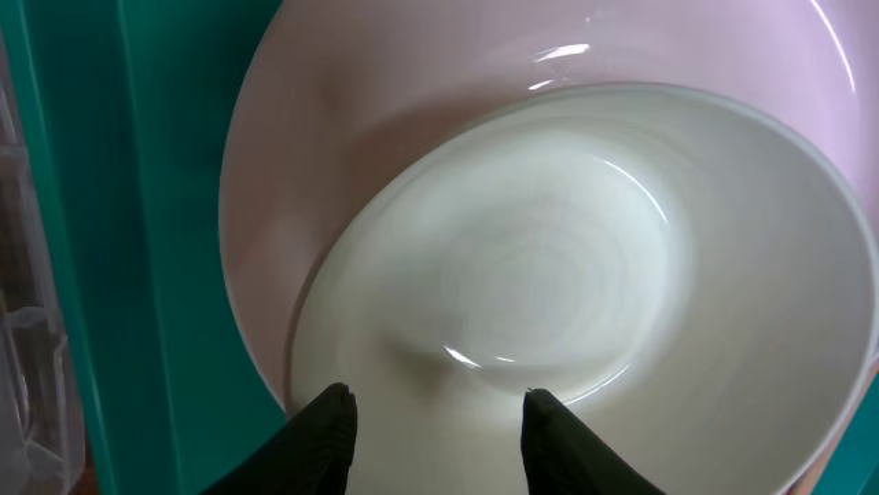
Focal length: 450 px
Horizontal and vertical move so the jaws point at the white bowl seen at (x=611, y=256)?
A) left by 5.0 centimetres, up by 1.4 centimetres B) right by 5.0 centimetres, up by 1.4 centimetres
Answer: B
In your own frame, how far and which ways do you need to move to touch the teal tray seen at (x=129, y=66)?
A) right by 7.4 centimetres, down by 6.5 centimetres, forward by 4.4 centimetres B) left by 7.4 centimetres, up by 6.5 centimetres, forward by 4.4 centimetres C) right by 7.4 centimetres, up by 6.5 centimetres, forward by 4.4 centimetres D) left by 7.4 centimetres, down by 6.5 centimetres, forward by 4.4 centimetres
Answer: B
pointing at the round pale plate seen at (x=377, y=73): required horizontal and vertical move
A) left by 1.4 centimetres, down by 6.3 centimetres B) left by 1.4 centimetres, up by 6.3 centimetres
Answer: B
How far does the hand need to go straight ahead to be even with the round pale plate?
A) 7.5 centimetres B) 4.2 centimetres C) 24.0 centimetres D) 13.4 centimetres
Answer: B
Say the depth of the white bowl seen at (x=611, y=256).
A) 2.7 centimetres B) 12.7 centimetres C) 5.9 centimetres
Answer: B
